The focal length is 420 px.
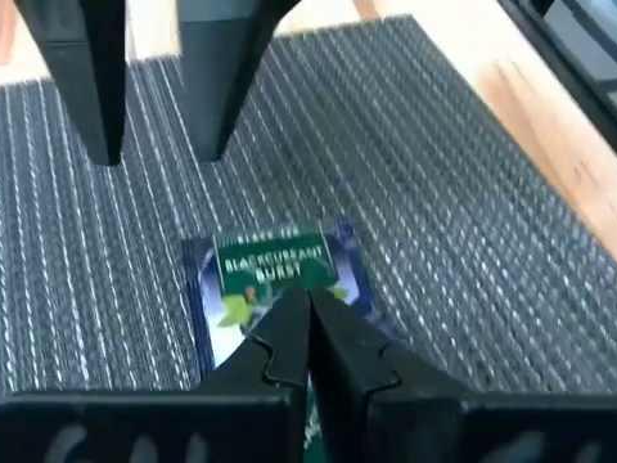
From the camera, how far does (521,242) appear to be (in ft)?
0.583

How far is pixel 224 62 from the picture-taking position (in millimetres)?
146

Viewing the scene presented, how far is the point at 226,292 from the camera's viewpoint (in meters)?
0.140

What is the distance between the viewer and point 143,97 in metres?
0.192

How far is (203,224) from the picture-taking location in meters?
0.159

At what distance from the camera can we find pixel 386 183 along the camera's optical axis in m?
0.183

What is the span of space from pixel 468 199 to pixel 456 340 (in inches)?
2.57

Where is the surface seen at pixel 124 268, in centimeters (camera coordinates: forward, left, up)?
(14.6, 6.7, -1.3)

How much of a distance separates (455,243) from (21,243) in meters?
0.167

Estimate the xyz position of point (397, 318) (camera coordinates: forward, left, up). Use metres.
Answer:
(0.150, -0.031, -0.031)

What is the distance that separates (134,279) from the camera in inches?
5.67

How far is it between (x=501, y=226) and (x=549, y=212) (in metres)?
0.026

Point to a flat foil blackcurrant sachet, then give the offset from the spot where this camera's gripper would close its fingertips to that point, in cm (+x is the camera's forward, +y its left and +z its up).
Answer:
[275,278], offset (3.5, 1.3, 0.4)

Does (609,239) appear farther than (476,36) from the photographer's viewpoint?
No

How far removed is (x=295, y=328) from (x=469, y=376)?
92 mm

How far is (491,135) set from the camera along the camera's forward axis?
209mm

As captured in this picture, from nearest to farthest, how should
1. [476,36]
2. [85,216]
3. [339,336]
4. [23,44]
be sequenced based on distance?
[339,336] < [85,216] < [23,44] < [476,36]

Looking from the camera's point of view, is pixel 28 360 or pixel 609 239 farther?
pixel 609 239
